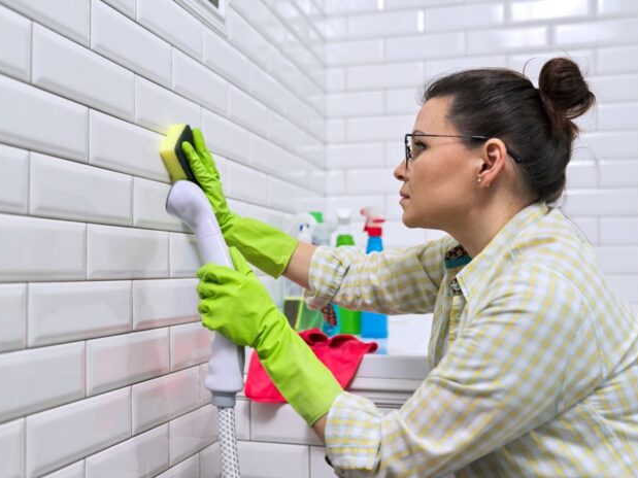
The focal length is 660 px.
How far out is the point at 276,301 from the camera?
1571 mm

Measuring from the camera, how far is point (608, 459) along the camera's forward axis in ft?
2.99

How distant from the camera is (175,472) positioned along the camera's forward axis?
1.12m

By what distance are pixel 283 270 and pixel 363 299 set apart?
17cm

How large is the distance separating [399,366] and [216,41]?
72 cm

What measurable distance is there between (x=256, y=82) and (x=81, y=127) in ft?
2.17

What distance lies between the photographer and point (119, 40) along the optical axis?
0.95 meters

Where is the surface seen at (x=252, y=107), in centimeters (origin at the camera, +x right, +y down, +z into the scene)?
(-15, -29, 145)

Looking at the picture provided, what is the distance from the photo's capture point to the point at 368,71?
205 cm

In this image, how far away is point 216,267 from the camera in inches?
37.2

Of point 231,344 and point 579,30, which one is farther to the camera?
point 579,30

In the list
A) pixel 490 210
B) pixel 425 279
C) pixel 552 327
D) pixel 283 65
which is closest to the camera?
pixel 552 327

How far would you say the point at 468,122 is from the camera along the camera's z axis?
1.05m

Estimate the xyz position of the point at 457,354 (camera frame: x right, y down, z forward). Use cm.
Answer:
(18, 15, 87)

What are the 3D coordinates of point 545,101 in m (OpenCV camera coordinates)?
(0.36, -0.22, 1.06)

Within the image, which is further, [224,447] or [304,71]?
[304,71]

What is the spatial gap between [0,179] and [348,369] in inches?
29.5

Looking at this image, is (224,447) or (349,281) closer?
(224,447)

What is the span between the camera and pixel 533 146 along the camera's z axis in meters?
1.05

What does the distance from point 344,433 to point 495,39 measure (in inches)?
56.4

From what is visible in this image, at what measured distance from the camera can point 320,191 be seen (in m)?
2.01

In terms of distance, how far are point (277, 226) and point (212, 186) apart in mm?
492

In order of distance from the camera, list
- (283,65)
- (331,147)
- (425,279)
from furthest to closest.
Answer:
(331,147)
(283,65)
(425,279)
